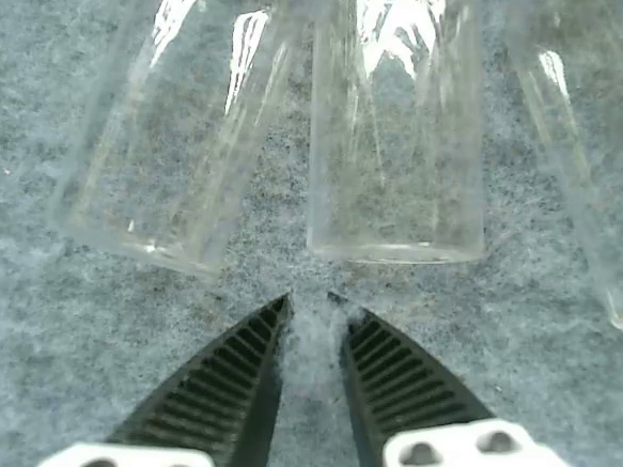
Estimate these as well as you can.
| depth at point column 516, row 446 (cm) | 7.4 |
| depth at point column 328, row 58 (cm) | 13.9 |
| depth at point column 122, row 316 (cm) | 13.7 |
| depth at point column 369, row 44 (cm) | 13.9 |
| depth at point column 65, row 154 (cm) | 14.3 |
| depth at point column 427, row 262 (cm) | 13.2 |
